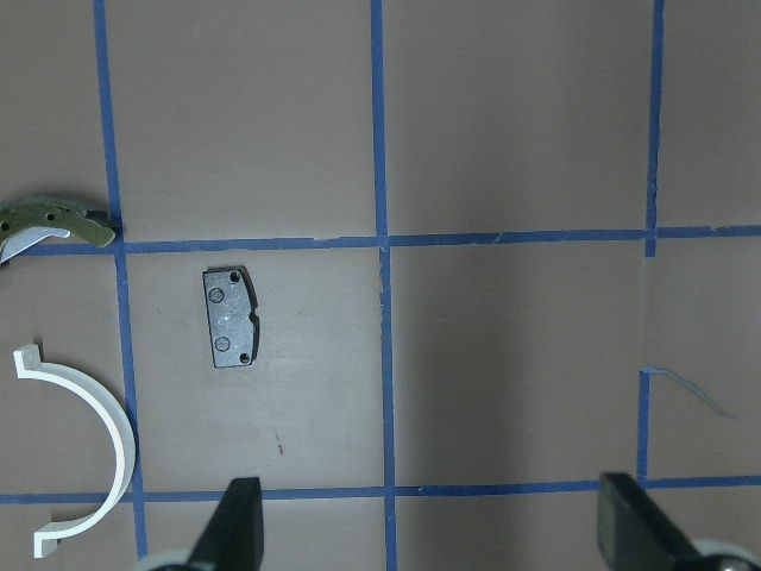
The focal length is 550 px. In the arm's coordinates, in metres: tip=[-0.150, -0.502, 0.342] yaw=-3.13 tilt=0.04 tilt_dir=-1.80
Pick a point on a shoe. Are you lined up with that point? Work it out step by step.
Shoe: at (55, 224)
Going straight down, the gripper lands at: (396, 321)
Offset right in the picture: about -0.295 m
Offset up in the picture: about 0.096 m
Picture right, in the arm's axes = (cos(yaw), sin(yaw)) = (cos(-3.13), sin(-3.13)) = (-1.000, -0.012)
Picture up, in the arm's axes = (-sin(yaw), cos(yaw)) = (0.012, -1.000)
Move = offset right * picture right + offset up * picture up = -0.295 * (-1.000, -0.012) + 0.096 * (0.012, -1.000) = (0.296, -0.092) m
Goal = tip + move = (-0.150, -0.502) + (0.296, -0.092) = (0.146, -0.594) m
Distance to move = sqrt(0.296^2 + (-0.092)^2) = 0.310 m
Lined up (within 0.02 m)? 0.310 >= 0.02, so no
